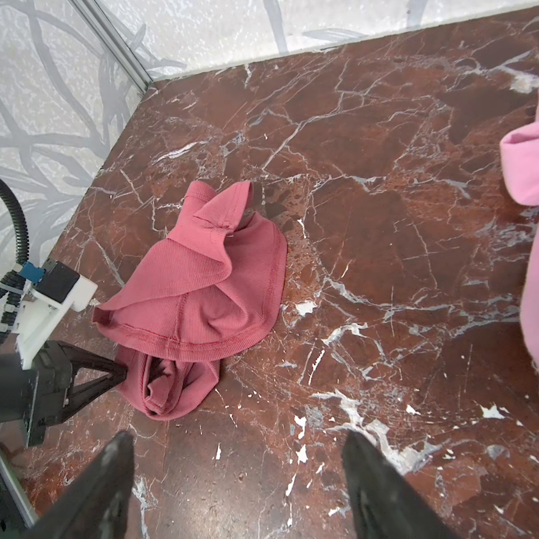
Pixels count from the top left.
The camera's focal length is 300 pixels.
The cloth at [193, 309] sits 22 centimeters from the gripper's fingertips.
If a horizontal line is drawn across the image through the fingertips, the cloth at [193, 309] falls above it.
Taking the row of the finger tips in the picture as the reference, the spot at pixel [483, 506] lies below it.
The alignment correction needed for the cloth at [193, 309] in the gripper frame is 4 centimeters to the left and 9 centimeters down.
